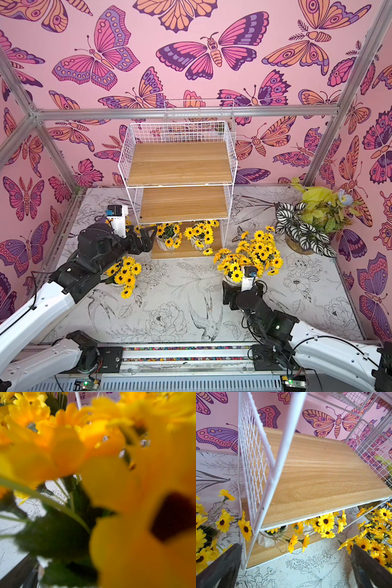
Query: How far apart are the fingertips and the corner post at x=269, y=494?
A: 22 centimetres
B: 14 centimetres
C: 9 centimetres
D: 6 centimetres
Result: D
